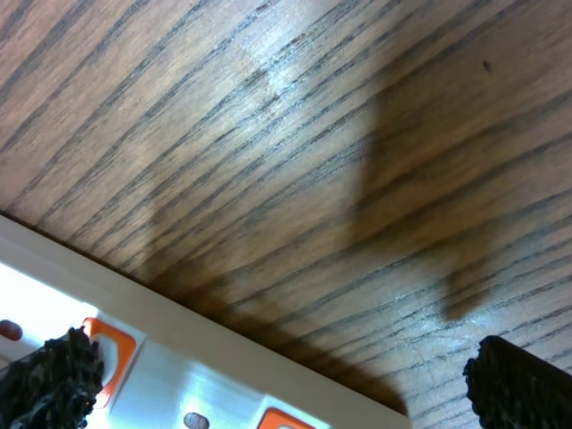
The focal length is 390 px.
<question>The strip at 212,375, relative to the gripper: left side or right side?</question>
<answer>left</answer>
